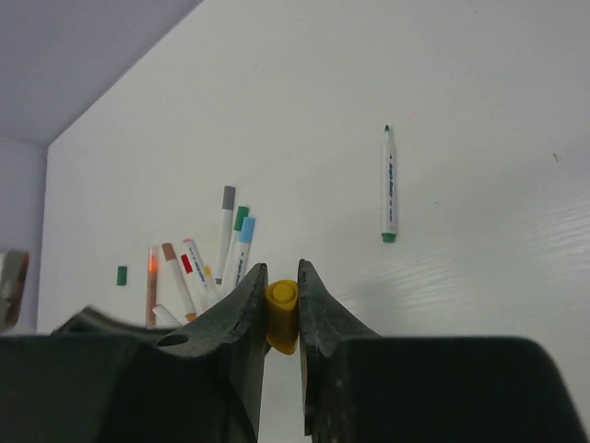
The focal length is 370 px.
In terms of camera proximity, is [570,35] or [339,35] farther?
[339,35]

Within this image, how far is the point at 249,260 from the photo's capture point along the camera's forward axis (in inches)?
16.81

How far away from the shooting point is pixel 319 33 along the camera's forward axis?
16.85 inches

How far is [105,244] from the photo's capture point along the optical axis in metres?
0.626

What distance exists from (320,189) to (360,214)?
0.056m

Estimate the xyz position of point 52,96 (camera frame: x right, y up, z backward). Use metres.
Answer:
(-0.502, 0.261, -0.738)

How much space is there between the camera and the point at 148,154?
596mm

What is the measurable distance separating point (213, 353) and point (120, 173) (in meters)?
0.662

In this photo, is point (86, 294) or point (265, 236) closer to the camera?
point (265, 236)

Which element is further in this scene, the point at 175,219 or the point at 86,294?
the point at 86,294

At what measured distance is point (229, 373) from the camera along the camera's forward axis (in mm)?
60

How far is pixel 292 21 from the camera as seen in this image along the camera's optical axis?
1.504 feet

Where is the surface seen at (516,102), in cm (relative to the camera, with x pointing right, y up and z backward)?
(17.8, 9.8, -29.1)

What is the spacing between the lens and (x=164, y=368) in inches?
1.62

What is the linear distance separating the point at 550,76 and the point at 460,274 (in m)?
0.169

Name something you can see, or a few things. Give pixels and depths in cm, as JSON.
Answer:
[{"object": "green cap", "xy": [123, 275], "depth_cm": 57.1}, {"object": "green pen", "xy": [389, 190], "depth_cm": 33.5}, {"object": "table", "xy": [461, 305], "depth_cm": 28.7}, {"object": "little yellow cap", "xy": [283, 314], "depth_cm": 12.2}]

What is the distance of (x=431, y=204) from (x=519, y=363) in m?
0.301

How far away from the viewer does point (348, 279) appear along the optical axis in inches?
13.75
